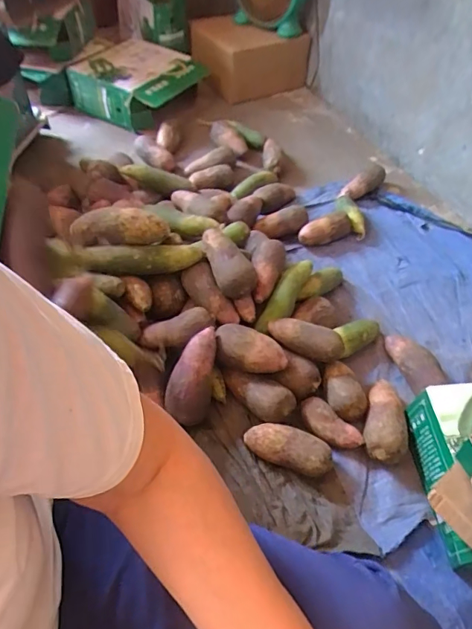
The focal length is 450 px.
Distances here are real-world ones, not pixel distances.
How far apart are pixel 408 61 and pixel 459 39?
0.167m

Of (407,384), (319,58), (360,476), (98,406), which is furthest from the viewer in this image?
(319,58)

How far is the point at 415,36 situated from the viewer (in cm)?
117.1

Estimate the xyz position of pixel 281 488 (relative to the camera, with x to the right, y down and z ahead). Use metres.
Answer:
(0.082, 0.314, 0.800)

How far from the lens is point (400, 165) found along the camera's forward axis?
1431 millimetres

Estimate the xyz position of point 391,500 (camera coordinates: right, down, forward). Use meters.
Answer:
(0.275, 0.330, 0.788)

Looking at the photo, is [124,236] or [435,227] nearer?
[124,236]

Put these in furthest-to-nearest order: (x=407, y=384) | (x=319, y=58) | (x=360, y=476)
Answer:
(x=319, y=58), (x=407, y=384), (x=360, y=476)

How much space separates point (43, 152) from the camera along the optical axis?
1359 millimetres

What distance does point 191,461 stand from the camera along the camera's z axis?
12.02 inches

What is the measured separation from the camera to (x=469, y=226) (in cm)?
124.4

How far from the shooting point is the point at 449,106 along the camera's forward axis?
1.168 m

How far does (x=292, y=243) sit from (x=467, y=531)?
760mm

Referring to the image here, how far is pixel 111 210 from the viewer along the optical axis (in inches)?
34.29

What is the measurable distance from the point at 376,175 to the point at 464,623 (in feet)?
3.519

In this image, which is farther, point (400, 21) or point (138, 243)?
point (400, 21)

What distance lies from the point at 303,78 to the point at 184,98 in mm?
496

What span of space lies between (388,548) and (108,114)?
148.2 cm

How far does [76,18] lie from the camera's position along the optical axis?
1579 mm

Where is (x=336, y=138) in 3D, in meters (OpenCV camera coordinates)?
(0.339, -0.591, 1.494)

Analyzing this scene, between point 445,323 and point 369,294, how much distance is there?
0.610 ft

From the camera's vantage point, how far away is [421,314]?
1060mm
